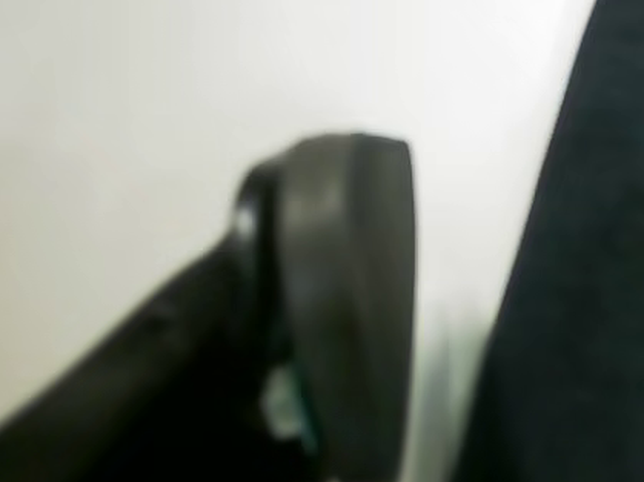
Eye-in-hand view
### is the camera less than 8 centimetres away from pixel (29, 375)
No.

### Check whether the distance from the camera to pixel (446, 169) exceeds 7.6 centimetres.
Yes.

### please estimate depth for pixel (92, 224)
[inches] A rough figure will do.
About 7 inches.

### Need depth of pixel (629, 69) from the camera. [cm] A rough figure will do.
It's roughly 13 centimetres from the lens.

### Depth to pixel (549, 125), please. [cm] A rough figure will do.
Pixel (549, 125) sits about 14 centimetres away.

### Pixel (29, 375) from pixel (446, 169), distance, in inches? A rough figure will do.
Looks like 4 inches.

